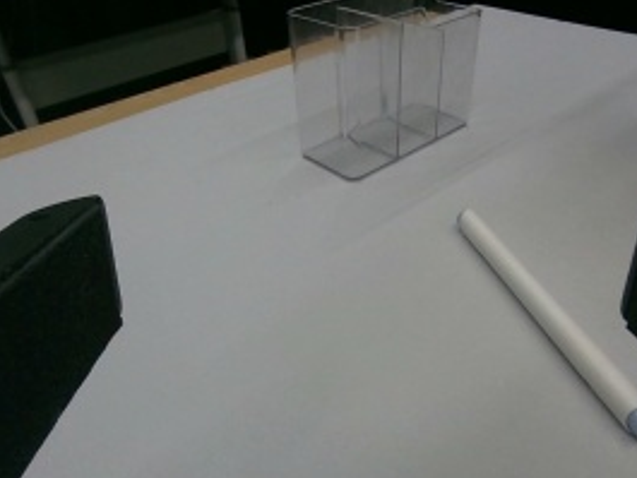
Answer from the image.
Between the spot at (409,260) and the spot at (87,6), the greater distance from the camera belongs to the spot at (87,6).
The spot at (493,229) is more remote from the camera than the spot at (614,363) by 3.3 inches.
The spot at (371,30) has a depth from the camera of 12.4 inches.
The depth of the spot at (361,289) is 10.7 inches.
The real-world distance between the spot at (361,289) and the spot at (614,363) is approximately 4.7 inches.
